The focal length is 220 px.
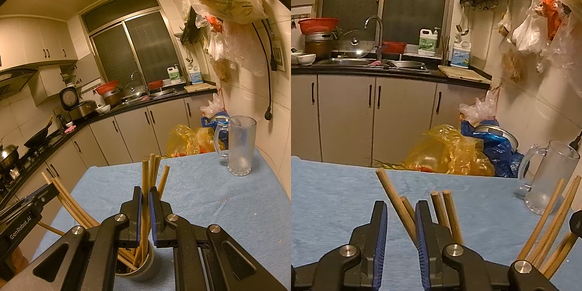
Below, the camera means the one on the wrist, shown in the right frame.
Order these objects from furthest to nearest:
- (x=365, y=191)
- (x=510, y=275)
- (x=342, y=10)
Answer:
(x=342, y=10)
(x=365, y=191)
(x=510, y=275)

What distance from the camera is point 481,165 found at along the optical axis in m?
0.822

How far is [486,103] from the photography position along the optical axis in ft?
3.734

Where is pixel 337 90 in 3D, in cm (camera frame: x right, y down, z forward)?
(-58.4, -33.3, 121.0)

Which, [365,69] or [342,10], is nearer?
[365,69]

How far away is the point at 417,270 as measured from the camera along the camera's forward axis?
0.279m

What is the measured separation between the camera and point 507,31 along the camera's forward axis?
1.017 metres

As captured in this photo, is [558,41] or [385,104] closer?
[558,41]

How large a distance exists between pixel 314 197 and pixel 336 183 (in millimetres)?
58

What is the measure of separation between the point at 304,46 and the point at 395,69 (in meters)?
0.919

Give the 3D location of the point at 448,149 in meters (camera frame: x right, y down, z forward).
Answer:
(0.039, 0.014, 0.707)

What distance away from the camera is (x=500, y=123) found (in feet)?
3.869

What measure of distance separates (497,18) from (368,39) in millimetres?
1039

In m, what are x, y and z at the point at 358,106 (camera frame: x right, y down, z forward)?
(-0.469, -0.243, 1.278)

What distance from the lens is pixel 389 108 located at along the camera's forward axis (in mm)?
1317

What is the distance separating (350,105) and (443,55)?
0.830m

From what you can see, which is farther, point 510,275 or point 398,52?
point 398,52

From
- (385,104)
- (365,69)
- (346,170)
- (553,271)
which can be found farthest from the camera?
(385,104)

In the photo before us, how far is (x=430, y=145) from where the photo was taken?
0.750m

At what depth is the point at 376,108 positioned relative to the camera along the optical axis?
1.304 m

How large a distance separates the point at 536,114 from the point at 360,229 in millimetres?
921

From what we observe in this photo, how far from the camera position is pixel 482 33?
4.561 feet

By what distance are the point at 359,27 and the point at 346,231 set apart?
1.749 m
